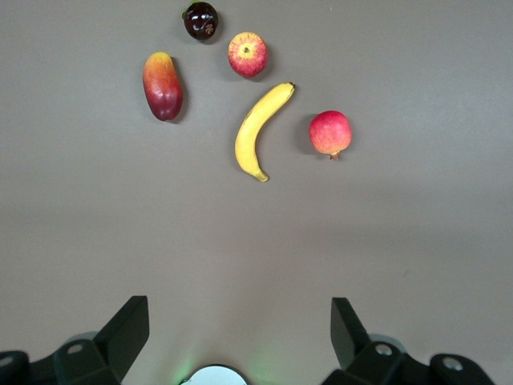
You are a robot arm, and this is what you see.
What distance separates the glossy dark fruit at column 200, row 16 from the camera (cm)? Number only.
52.9
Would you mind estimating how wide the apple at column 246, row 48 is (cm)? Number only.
6.7
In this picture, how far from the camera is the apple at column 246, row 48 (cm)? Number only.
52.5
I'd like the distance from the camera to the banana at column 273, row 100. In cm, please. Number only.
56.5
